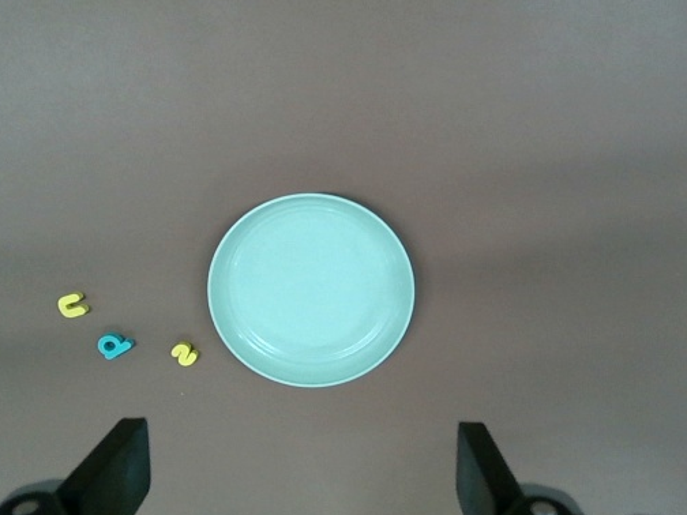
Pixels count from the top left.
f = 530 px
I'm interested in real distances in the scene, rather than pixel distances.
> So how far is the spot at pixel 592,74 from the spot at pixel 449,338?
288 millimeters
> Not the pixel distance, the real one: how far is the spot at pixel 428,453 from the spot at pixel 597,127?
383 millimeters
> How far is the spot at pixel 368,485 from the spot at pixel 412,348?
178 millimeters
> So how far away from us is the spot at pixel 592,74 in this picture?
473 millimeters
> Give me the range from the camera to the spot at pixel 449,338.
551 millimeters
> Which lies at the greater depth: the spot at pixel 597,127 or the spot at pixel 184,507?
the spot at pixel 184,507
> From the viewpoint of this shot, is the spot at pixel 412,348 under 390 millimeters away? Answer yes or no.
no
